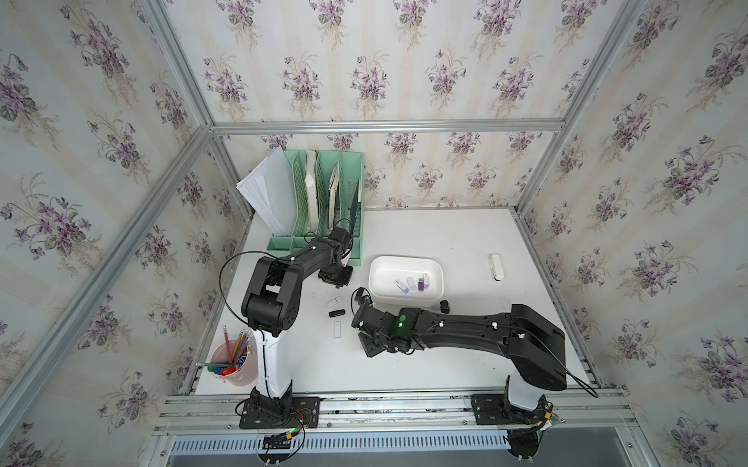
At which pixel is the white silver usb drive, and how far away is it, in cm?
(320, 320), 91.3 cm
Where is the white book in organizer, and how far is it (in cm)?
(311, 172), 96.6 cm
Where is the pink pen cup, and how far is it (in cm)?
(235, 361), 77.5 cm
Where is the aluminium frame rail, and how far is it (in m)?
(554, 125), 0.968 m
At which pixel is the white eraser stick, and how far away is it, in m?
(497, 270), 1.005 m
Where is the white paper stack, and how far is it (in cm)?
(270, 188), 96.6 cm
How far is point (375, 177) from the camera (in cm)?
116.7
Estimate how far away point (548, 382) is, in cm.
45.2
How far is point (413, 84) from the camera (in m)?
0.89
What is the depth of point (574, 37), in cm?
80.1
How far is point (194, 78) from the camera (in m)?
0.84
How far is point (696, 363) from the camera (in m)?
0.61
